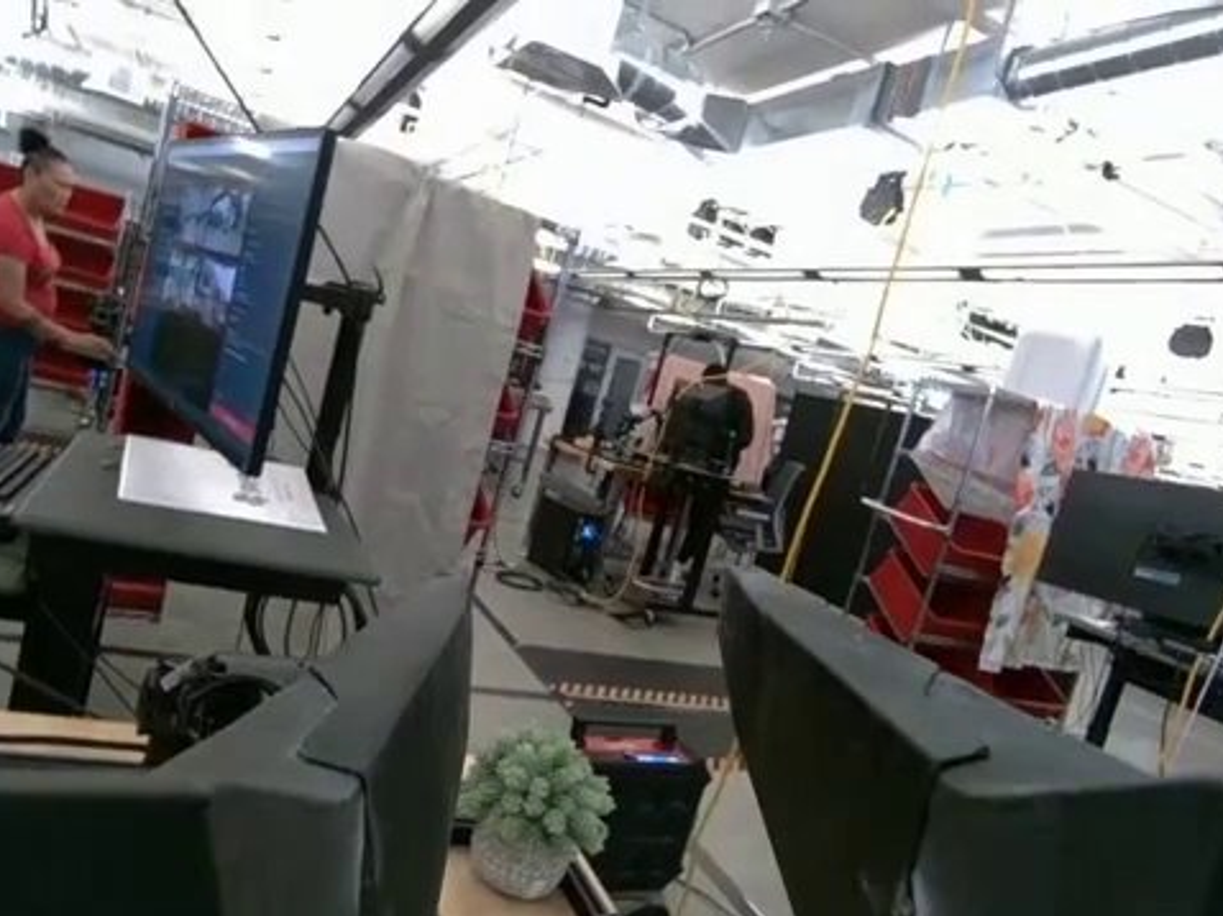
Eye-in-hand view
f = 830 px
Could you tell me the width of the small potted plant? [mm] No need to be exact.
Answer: Looks like 135mm.
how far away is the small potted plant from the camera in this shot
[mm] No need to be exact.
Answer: Around 720mm.
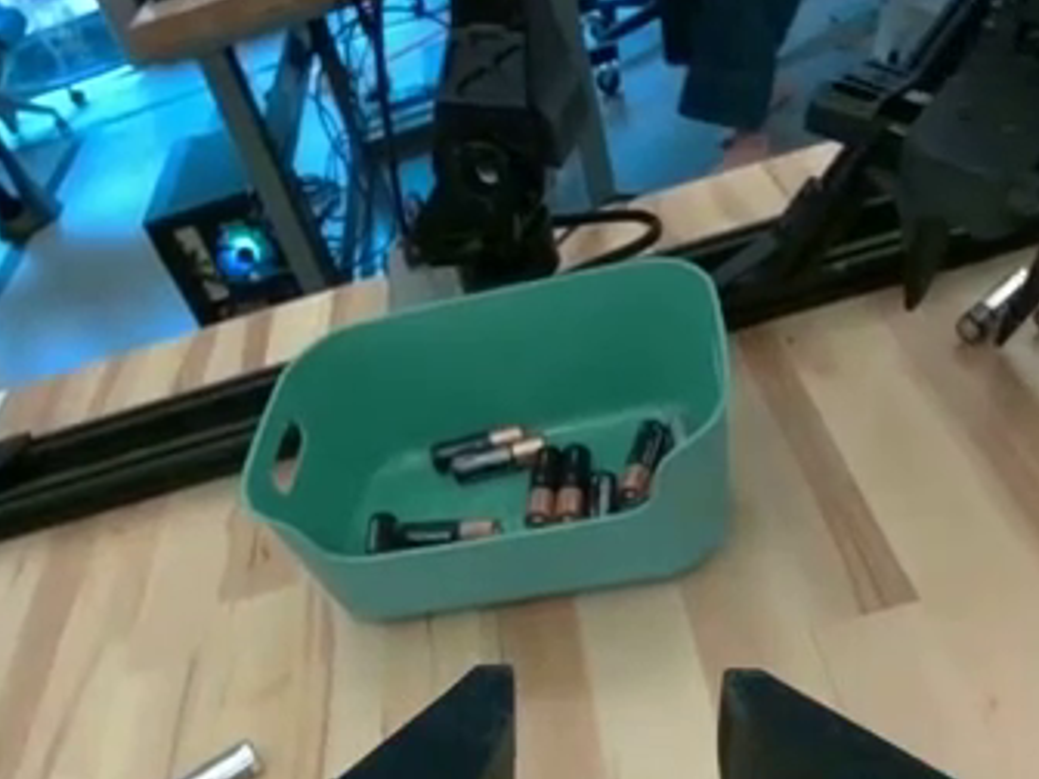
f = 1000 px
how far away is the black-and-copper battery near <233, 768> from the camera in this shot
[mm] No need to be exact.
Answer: Around 402mm.
